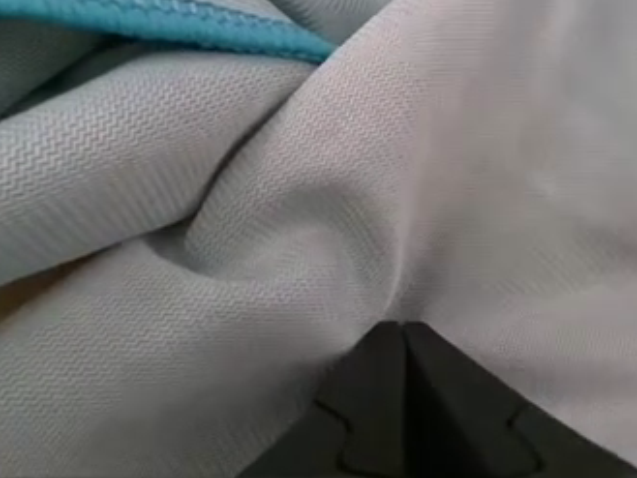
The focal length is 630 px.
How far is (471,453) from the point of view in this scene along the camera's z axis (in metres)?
0.065

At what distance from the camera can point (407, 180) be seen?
100mm

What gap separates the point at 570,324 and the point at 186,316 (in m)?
0.070

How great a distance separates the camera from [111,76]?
0.284ft

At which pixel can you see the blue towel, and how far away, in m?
(386, 287), 0.101 m

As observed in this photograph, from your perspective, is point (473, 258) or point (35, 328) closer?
point (35, 328)

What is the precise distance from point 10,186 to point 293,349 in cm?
4.4

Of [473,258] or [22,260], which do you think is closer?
[22,260]

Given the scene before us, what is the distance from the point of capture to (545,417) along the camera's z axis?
0.069m

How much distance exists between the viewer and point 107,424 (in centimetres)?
8.9

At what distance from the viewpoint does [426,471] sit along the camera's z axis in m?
0.083

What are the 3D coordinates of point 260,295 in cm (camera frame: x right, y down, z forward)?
(-0.8, 0.8, 8.9)

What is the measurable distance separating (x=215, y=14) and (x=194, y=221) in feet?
0.099

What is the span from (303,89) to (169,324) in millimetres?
40

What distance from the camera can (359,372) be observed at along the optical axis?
0.083m

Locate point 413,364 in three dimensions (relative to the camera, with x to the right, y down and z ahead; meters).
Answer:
(0.014, 0.018, 0.089)

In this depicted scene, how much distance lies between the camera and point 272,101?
0.096 metres
